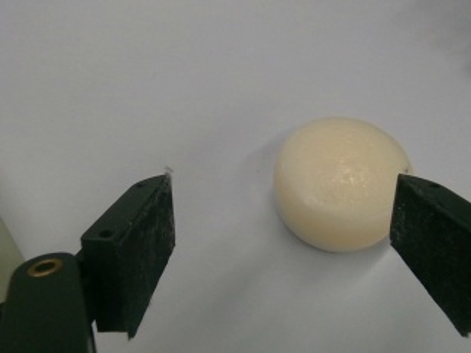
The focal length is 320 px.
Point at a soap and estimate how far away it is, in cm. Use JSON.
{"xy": [342, 181], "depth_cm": 14.5}
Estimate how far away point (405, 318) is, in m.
0.146
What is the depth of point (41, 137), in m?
0.204
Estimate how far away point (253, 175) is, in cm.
18.8
